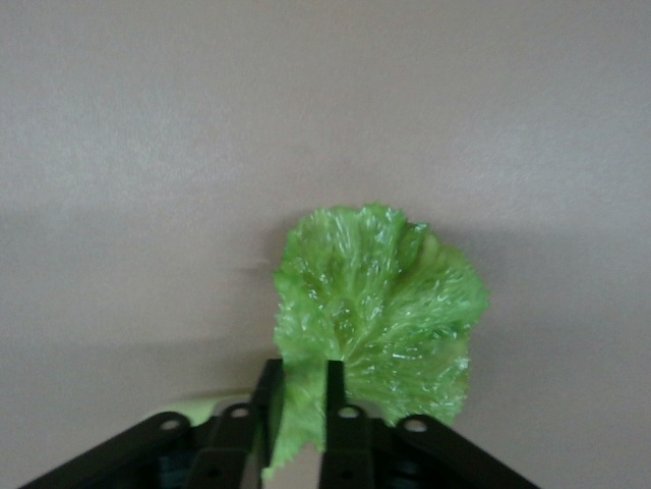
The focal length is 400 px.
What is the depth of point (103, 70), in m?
0.179
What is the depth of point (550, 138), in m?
0.203
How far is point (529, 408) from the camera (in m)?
0.219
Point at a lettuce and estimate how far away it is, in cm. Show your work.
Pixel: (378, 297)
Edges: (274, 339), (467, 347)
Span in the image = √((467 - 274)² + (347 - 339)²) = 193 px
Physical span ≈ 9.2 cm
Depth = focal length · physical span / span in the image = 400 · 9.2 / 193 = 19.1 cm
